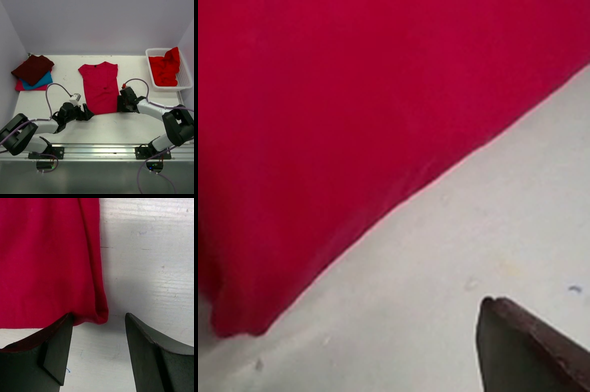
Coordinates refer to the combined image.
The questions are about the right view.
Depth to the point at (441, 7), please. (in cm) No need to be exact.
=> About 21 cm.
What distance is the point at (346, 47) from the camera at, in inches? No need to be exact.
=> About 7 in.
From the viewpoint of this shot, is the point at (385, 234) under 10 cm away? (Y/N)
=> N.
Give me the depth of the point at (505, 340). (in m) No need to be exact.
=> About 0.13 m.
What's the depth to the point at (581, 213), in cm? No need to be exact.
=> About 25 cm.
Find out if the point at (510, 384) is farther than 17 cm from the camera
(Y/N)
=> N.
